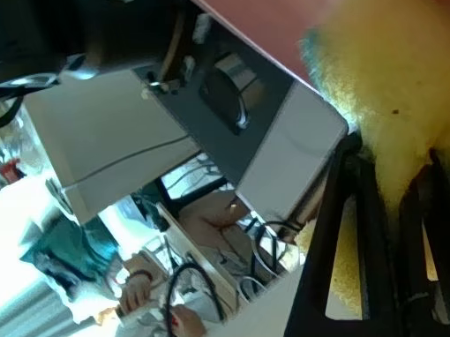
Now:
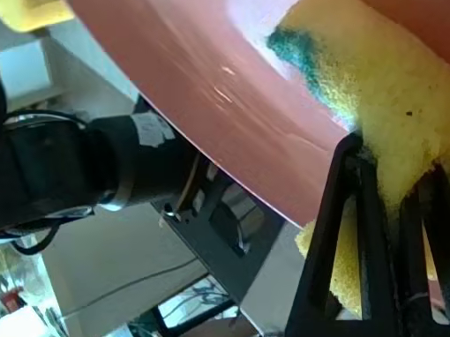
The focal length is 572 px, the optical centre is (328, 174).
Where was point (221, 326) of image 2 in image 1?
[224, 200]
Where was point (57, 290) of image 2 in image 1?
[54, 162]
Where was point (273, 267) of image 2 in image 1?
[275, 150]
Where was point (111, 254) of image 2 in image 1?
[108, 125]
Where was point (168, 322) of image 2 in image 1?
[172, 193]
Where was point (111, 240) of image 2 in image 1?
[107, 111]
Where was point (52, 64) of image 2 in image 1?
out of view
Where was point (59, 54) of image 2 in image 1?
out of view
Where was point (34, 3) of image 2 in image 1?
out of view
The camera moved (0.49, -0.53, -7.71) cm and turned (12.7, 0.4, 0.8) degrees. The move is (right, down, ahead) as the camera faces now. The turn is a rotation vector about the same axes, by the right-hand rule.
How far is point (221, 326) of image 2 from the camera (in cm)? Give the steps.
Same point in image 1: (224, 200)
Lens distortion: small
Without the rotation = (224, 200) rotated by (-12.7, -0.4, -0.8) degrees = (217, 332)
Shift in y = 332 - 326 = 6 px, too small to triangulate
Depth by eye ~ 225.2 cm
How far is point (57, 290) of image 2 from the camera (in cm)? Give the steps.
Same point in image 1: (54, 162)
Lens distortion: small
Without the rotation = (54, 162) rotated by (-12.7, -0.4, -0.8) degrees = (44, 295)
Shift in x = 44 - 57 = -13 px
Pixels from centre = 44 - 328 = -284 px
Depth = (focal length * move right - pixels from centre * move ahead) / shift = (572 * 0.49 - (-284) * (-7.71)) / (-13) = (280.28 - 2189.64) / (-13) = -1909.36 / (-13) = 146.9 cm
